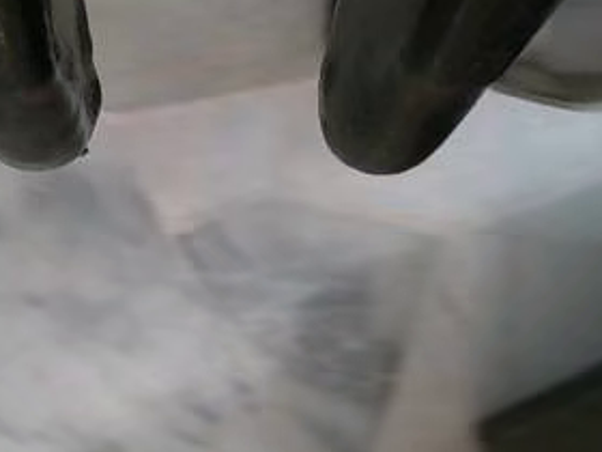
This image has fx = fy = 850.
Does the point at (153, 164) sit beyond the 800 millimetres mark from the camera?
Nope
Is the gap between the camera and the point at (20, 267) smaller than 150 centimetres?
Yep
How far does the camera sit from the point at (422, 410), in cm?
Approx. 64.5 centimetres
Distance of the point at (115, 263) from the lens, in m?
Approx. 0.619 metres
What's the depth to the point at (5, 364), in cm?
Approx. 61.8 centimetres
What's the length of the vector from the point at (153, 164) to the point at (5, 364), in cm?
Approx. 18.6 centimetres
